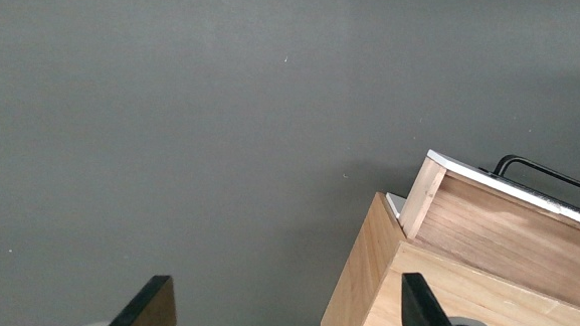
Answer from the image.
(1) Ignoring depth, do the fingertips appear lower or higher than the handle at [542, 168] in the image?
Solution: lower
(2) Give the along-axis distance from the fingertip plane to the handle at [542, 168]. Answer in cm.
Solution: about 30.0 cm
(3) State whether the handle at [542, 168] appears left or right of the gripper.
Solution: right
